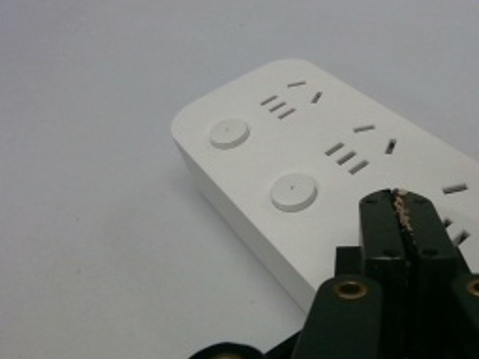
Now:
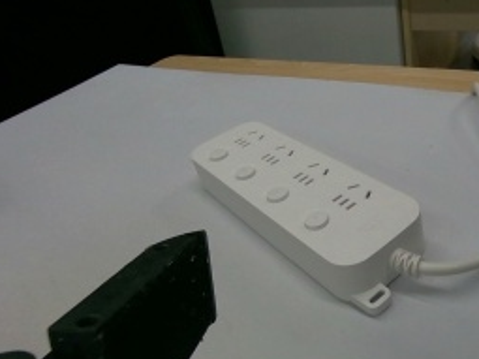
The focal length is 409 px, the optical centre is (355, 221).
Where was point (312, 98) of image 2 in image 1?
[380, 19]
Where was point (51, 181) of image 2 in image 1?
out of view
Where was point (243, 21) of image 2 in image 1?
out of view
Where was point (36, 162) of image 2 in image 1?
out of view
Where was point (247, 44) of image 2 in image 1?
out of view
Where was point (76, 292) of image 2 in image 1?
out of view
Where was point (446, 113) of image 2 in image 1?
out of view
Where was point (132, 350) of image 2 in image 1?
on the gripper
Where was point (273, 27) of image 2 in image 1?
out of view
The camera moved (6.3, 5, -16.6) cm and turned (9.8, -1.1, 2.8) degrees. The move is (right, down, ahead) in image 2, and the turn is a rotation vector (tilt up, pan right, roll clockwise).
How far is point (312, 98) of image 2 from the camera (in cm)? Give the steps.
Match in image 1: (380, 19)
Lens distortion: small
Without the rotation = (380, 19) rotated by (-9.8, 1.1, -2.8) degrees = (378, 99)
Shift in x = 378 - 312 = 66 px
Pixels from centre = 378 - 355 = 23 px
Depth = (focal length * move right - pixels from centre * move ahead) / shift = (409 * 6.3 - 23 * (-16.6)) / 66 = (2576.7 - (-381.8)) / 66 = 2958.5 / 66 = 44.8 cm
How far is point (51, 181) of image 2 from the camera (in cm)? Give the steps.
Match in image 1: out of view, so can't triangulate
Depth by eye ~ 40.1 cm
